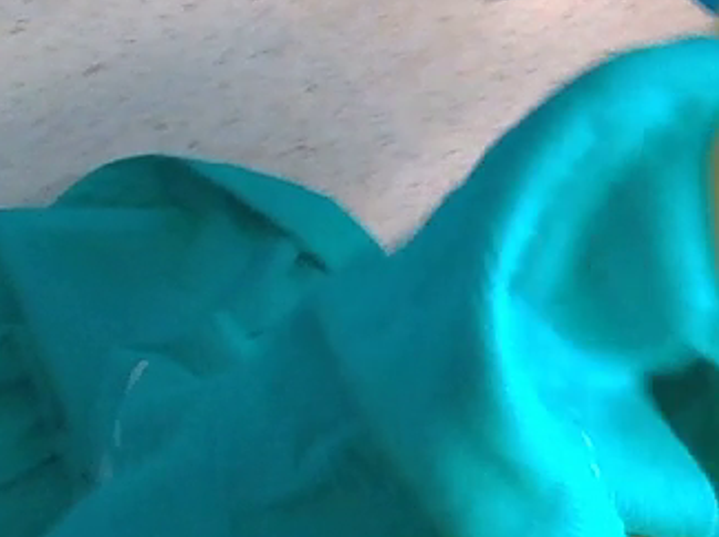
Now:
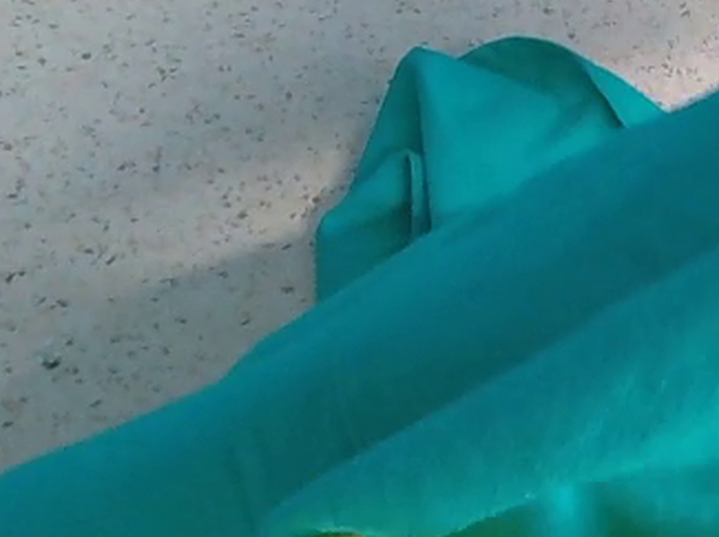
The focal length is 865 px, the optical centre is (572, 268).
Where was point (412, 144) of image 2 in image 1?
[9, 317]
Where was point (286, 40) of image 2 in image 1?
out of view
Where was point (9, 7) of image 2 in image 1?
out of view
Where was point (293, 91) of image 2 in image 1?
out of view
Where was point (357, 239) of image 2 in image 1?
out of view
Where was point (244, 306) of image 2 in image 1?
out of view
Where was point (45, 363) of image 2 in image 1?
out of view
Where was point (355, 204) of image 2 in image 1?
out of view
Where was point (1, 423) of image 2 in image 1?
out of view
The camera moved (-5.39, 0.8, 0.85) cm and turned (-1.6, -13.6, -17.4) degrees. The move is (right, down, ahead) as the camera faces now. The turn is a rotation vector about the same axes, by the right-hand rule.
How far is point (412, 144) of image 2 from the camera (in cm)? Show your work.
Same point in image 1: (9, 317)
Lens distortion: too large to triangulate
Depth by eye ≈ 32.6 cm
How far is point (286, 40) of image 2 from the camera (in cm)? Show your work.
Same point in image 1: out of view, so can't triangulate
Depth by eye ≈ 37.0 cm
